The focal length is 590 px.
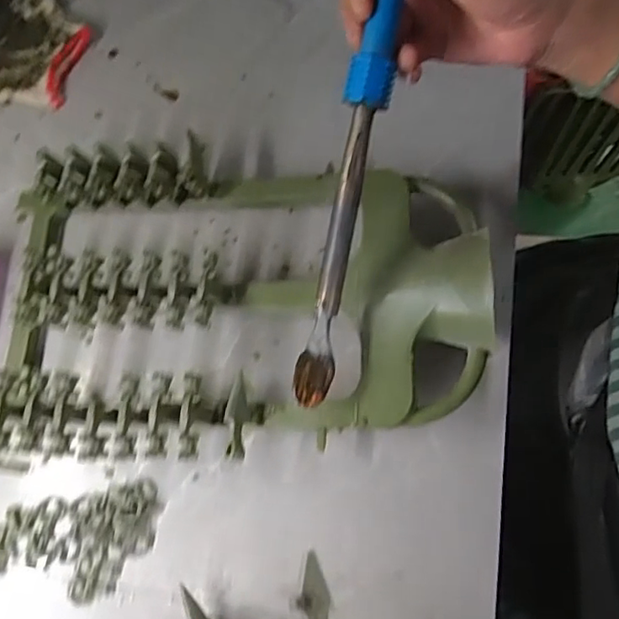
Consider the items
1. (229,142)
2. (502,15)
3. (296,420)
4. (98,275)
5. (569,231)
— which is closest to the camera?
(502,15)

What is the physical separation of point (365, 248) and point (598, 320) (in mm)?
188

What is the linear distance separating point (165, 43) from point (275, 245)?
0.701 feet

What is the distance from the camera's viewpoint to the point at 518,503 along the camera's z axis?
1.632ft

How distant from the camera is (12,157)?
49.1 cm

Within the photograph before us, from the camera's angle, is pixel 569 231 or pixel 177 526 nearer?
pixel 177 526

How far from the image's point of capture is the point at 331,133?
0.494 meters

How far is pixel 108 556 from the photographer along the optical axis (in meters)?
0.387

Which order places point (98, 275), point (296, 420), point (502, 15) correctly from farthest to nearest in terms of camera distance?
1. point (98, 275)
2. point (296, 420)
3. point (502, 15)

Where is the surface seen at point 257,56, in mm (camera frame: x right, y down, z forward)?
(-43, -214, 493)

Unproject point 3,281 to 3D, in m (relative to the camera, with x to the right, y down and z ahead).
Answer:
(-0.231, -0.022, 0.449)

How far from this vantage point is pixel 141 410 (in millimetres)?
386

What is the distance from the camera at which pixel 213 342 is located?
427 millimetres

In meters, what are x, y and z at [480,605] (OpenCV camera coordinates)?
(0.106, 0.183, 0.364)

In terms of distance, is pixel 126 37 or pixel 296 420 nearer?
pixel 296 420

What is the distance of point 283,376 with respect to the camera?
0.416m

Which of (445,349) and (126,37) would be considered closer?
(445,349)

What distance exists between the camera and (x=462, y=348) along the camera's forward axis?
14.62 inches

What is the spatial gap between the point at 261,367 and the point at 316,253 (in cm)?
9.3

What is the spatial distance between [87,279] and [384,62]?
242mm

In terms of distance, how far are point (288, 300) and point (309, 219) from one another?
78mm

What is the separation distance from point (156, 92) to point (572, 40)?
12.96 inches

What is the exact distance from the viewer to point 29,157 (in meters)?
0.491
